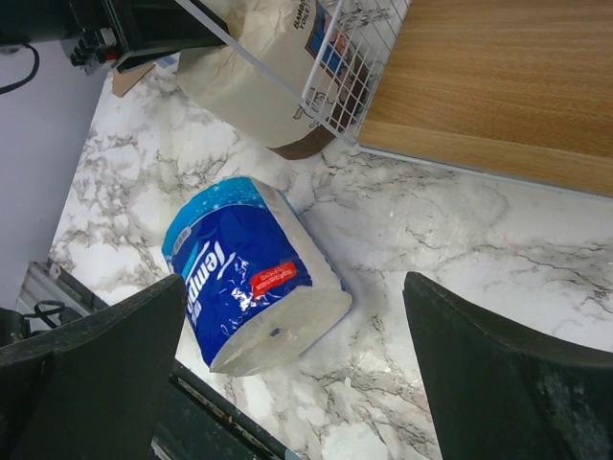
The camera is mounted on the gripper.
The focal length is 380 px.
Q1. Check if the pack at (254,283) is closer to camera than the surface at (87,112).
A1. yes

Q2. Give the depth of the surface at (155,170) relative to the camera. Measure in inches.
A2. 19.8 in

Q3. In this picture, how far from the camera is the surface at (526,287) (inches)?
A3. 9.0 in

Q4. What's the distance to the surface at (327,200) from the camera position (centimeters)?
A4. 32.9 cm

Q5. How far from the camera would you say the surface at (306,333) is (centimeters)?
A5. 28.1 cm

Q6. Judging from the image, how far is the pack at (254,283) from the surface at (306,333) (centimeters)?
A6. 7.7 cm

